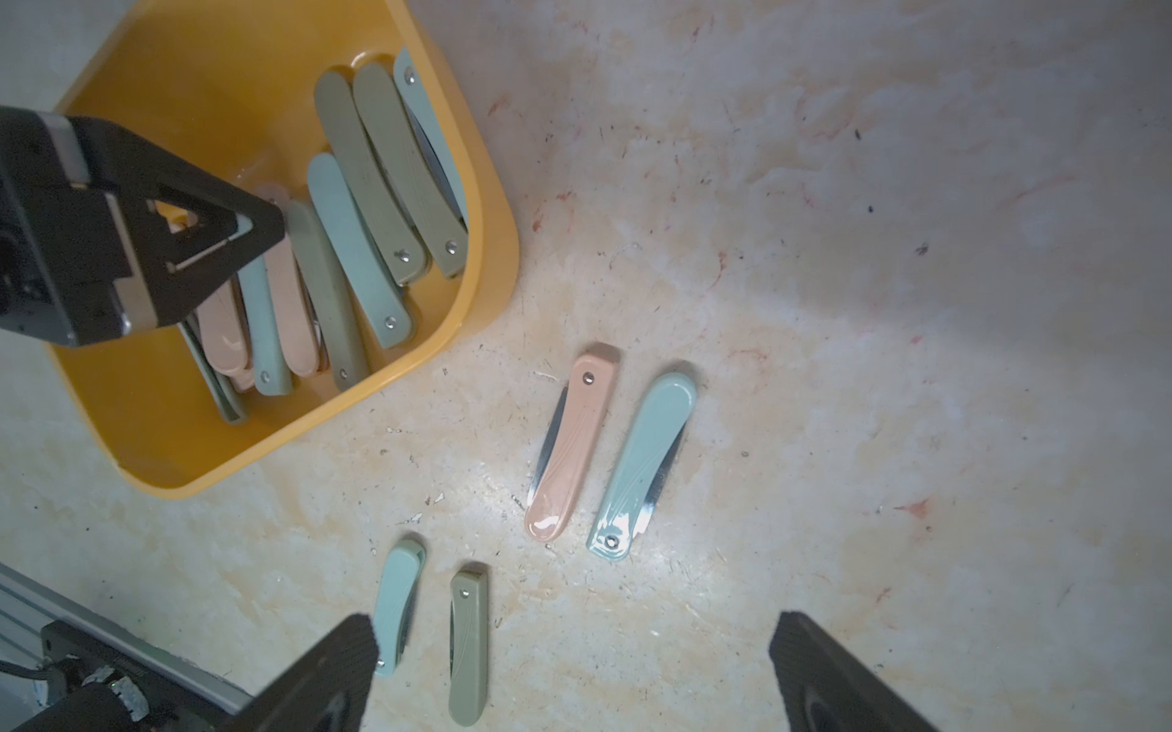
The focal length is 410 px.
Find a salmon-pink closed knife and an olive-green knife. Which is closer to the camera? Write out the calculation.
Salmon-pink closed knife: at (571, 444), depth ~ 20.7 cm
Olive-green knife: at (467, 639), depth ~ 24.7 cm
Comparison: 20.7 < 24.7
Answer: salmon-pink closed knife
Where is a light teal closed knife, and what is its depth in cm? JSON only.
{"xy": [644, 462], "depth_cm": 19.9}
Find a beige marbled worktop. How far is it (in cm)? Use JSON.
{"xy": [889, 318], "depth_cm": 17.1}
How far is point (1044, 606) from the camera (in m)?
0.174
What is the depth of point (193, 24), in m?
0.163
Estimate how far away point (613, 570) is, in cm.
22.3
